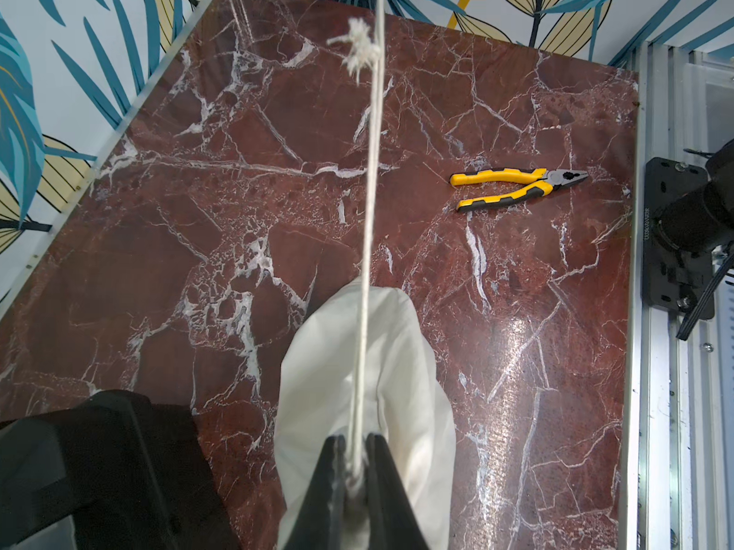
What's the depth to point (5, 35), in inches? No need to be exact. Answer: 12 in
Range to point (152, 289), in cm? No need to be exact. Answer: 36 cm
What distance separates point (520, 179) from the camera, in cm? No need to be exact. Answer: 42 cm
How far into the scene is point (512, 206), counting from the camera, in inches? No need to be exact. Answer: 16 in
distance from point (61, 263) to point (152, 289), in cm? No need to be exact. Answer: 13 cm
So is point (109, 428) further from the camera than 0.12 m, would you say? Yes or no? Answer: yes
